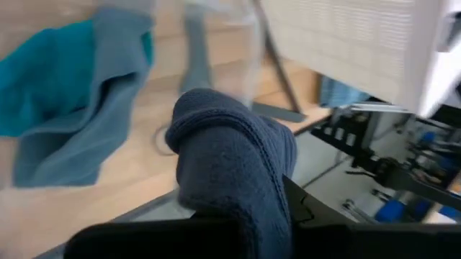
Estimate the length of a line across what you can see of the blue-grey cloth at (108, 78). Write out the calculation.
Physical size ≈ 18.7 cm
Endpoints: (44, 186), (146, 16)
Apparent size = sqrt((146 - 44)^2 + (186 - 16)^2) = 198 px
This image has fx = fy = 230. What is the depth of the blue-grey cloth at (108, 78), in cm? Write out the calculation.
Distance from the camera = focal length * physical size / apparent size = 230 * 18.7 / 198 = 21.7 cm
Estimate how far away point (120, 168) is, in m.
0.298
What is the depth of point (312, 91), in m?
0.491
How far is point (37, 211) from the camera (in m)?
0.250
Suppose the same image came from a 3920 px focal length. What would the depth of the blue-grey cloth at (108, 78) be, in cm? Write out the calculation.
Distance from the camera = focal length * physical size / apparent size = 3920 * 18.7 / 198 = 370.2 cm
